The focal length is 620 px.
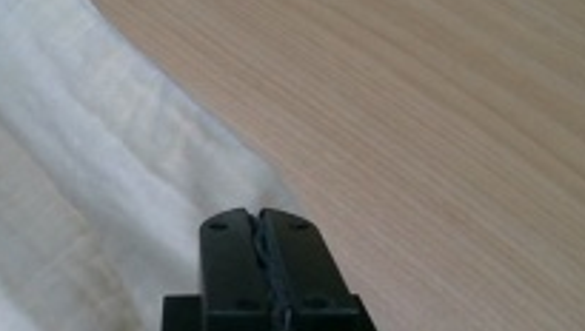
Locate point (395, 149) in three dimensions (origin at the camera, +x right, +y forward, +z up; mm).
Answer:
(33, 212, 5)

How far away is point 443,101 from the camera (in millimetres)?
228

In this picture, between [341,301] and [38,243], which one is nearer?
[341,301]

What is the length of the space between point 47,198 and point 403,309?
113 mm

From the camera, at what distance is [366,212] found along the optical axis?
0.196 m

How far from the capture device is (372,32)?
0.811ft

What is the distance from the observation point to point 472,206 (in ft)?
0.659

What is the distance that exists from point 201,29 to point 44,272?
11.4cm

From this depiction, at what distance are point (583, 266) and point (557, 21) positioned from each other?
11.0cm

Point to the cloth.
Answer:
(27,58)

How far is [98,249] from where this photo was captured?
0.179m

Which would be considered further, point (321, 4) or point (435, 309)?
point (321, 4)

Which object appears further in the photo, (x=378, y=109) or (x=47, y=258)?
(x=378, y=109)

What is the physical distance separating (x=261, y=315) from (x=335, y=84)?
0.162 m

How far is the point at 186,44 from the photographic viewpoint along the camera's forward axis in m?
0.236

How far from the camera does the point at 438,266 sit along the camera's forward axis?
0.186 m

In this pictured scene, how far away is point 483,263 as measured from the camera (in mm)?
188

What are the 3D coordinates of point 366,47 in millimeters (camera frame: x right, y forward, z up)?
(27, 242, 44)
